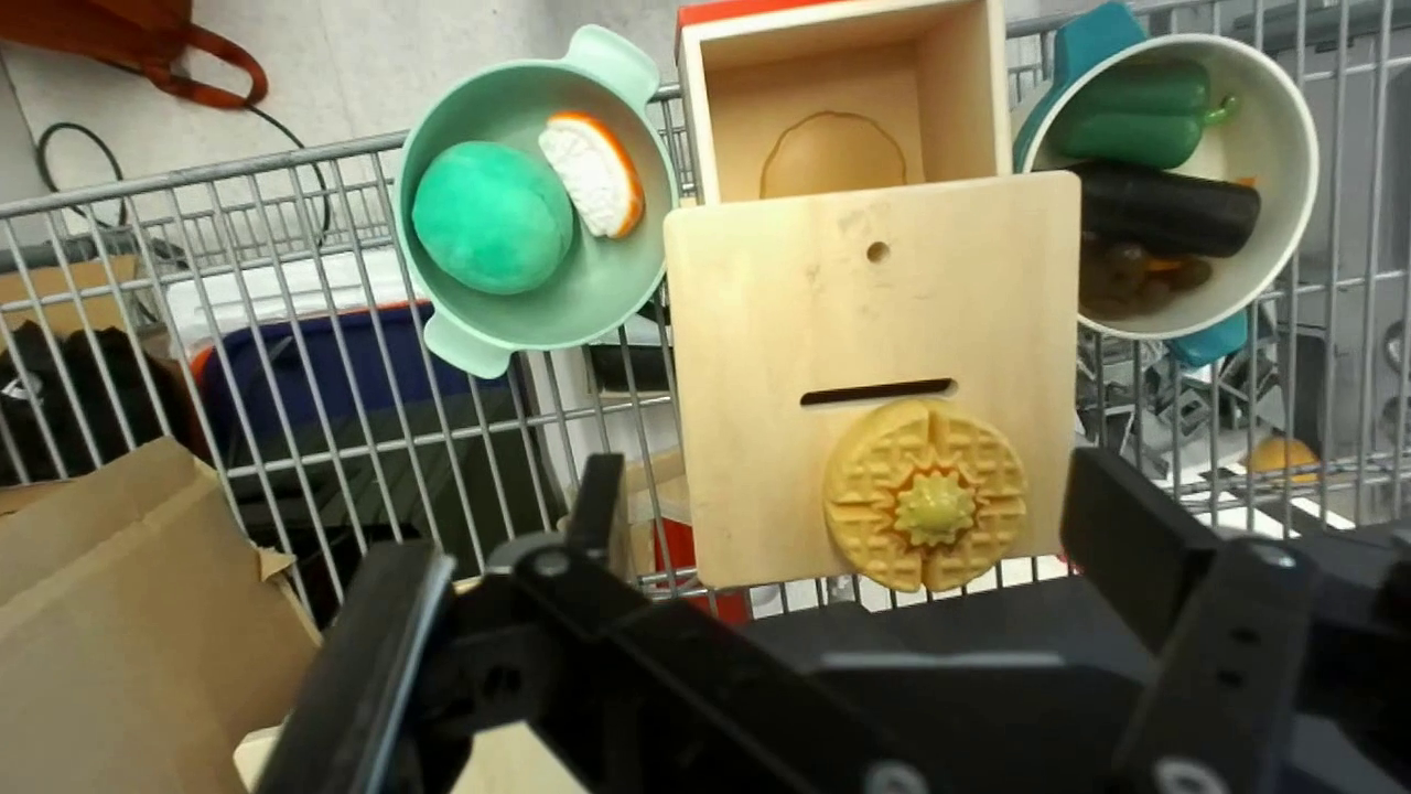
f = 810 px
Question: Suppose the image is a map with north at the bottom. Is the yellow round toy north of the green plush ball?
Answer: yes

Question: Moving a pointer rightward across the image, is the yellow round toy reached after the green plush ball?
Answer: yes

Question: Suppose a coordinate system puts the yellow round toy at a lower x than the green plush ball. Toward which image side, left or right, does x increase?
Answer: left

